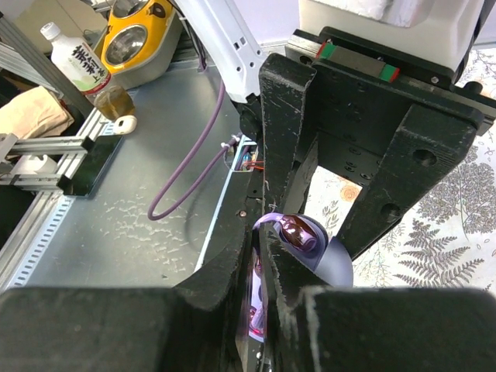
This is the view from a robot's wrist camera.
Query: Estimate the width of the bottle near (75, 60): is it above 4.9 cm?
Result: Yes
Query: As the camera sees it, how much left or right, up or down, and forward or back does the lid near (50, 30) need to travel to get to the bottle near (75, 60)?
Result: 3.1 cm to the right / 4.4 cm down / 2.9 cm forward
